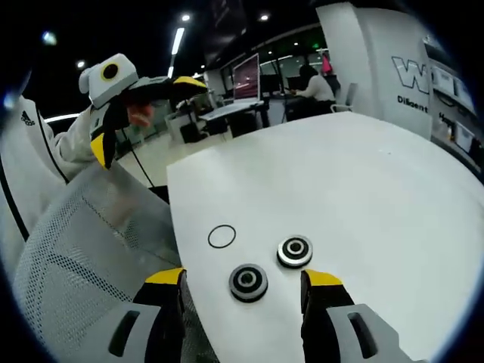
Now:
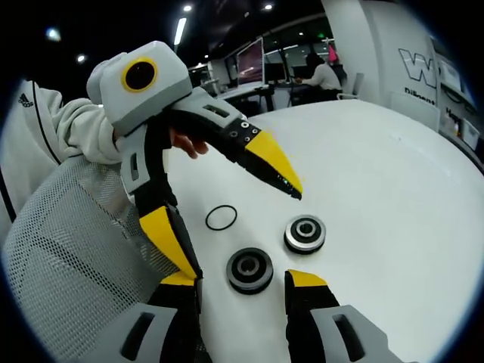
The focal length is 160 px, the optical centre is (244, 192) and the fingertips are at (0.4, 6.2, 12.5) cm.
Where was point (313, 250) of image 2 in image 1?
[302, 265]
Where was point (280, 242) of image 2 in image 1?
[274, 259]
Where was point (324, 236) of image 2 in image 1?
[312, 253]
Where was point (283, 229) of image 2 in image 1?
[276, 248]
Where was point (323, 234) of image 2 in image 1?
[310, 251]
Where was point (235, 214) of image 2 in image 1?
[234, 233]
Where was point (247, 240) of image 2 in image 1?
[245, 257]
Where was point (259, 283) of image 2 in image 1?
[256, 293]
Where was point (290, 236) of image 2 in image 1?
[282, 253]
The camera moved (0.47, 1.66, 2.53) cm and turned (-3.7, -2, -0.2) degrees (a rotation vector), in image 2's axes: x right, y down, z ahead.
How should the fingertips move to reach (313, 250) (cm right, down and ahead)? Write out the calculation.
Same point in image 1: (302, 265)
Lens distortion: too large to triangulate
Depth: about 13.5 cm
Right of the camera: about 6.6 cm
Down from the camera: about 5.6 cm
Offset = (right, down, depth) - fingertips = (6.6, 5.6, 13.5) - (0.4, 6.2, 12.5) = (6.2, -0.6, 1.0) cm
Is that point where the fingertips would close? no
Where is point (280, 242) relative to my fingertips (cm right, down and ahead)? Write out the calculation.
Same point in image 1: (274, 259)
Lens distortion: small
Without the rotation = (274, 259) rotated by (3.7, 2, 0.2) degrees = (279, 248)
Parallax in y = 248 - 242 = 6 px, too small to triangulate
Depth: about 16.2 cm
Right of the camera: about 3.9 cm
Down from the camera: about 5.4 cm
Offset = (right, down, depth) - fingertips = (3.9, 5.4, 16.2) - (0.4, 6.2, 12.5) = (3.5, -0.8, 3.7) cm
Is that point where the fingertips would close? no
